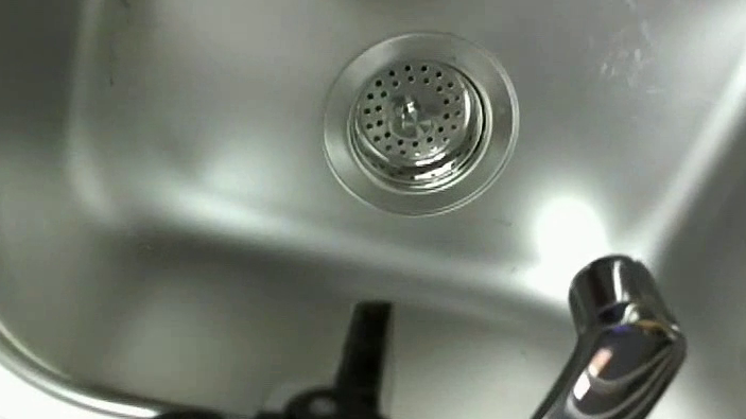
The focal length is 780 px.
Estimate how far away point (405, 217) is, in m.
0.52
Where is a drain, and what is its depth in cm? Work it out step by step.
Location: (421, 114)
Endpoints: (324, 124), (516, 124)
Size in the image = 516 − 324 = 192 px
Actual size ≈ 12.1 cm
Depth = focal length × actual size / size in the image = 780 × 12.1 / 192 = 49.2 cm
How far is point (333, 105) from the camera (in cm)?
46.9
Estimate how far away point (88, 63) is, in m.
0.41
